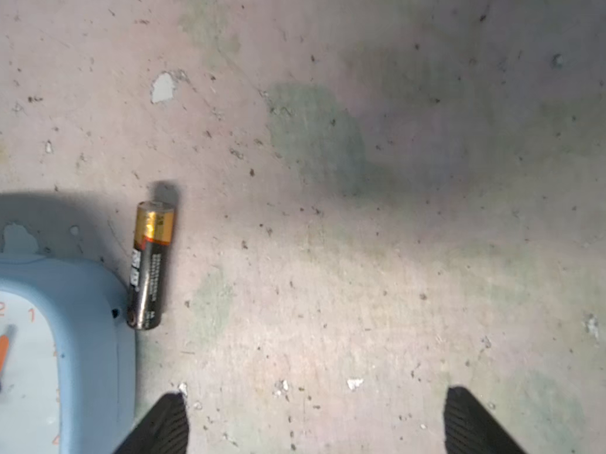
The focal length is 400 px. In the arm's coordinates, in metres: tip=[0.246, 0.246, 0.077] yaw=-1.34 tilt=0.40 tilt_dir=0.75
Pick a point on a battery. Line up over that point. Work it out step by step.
Battery: pixel (153, 214)
Spot straight below the gripper: (341, 297)
Gap right in the image ≈ -0.074 m
Gap up in the image ≈ 0.032 m
Image right, in the arm's axes = (cos(yaw), sin(yaw)) = (cos(-1.34), sin(-1.34)) = (0.229, -0.973)
Image up, in the arm's axes = (-sin(yaw), cos(yaw)) = (0.973, 0.229)
Move = gap right × image right + gap up × image up = -0.074 × (0.229, -0.973) + 0.032 × (0.973, 0.229) = (0.014, 0.079) m
New position = tip + move = (0.246, 0.246) + (0.014, 0.079) = (0.260, 0.325) m
Length of the move = √(0.014² + 0.079²) = 0.080 m
Lined up before moving (within 0.02 m)? 0.080 ≥ 0.02, so no
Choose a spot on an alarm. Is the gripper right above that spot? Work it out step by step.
Alarm: pixel (4, 338)
Spot straight below the gripper: (341, 297)
Gap right in the image ≈ -0.126 m
Gap up in the image ≈ -0.012 m
Image right, in the arm's axes = (cos(yaw), sin(yaw)) = (cos(-1.34), sin(-1.34)) = (0.229, -0.973)
Image up, in the arm's axes = (-sin(yaw), cos(yaw)) = (0.973, 0.229)
Move = gap right × image right + gap up × image up = -0.126 × (0.229, -0.973) + (-0.012) × (0.973, 0.229) = (-0.041, 0.120) m
New position = tip + move = (0.246, 0.246) + (-0.041, 0.120) = (0.205, 0.366) m
Length of the move = √((-0.041)² + 0.120²) = 0.127 m
Lined up (within 0.02 m)? 0.127 ≥ 0.02, so no
